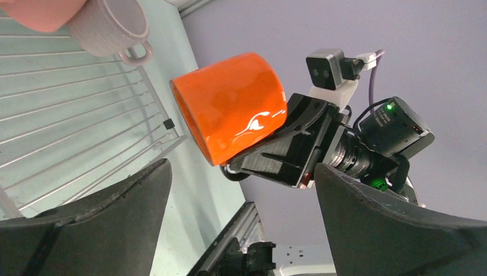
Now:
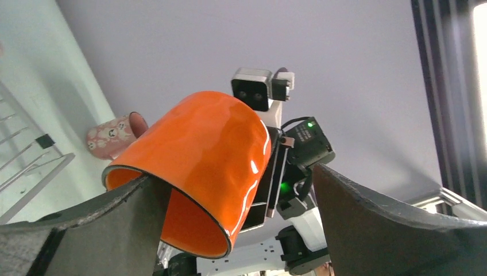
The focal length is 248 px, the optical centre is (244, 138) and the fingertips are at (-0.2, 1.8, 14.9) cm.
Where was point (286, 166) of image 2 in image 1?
[372, 154]
